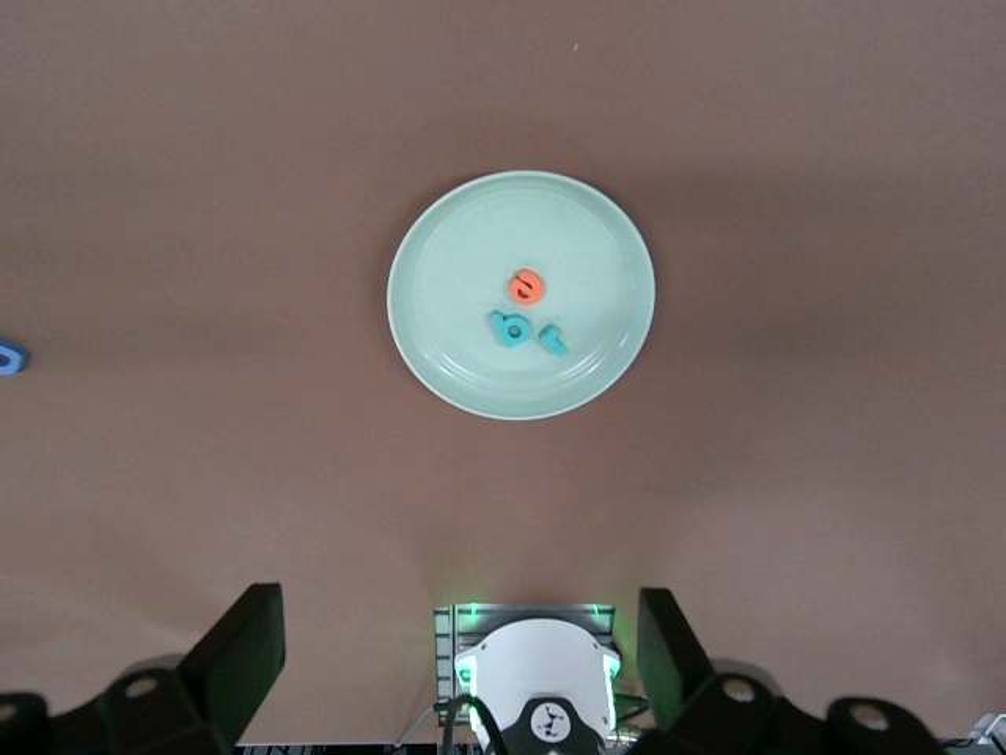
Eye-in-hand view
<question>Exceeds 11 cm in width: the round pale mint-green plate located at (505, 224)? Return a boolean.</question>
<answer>true</answer>
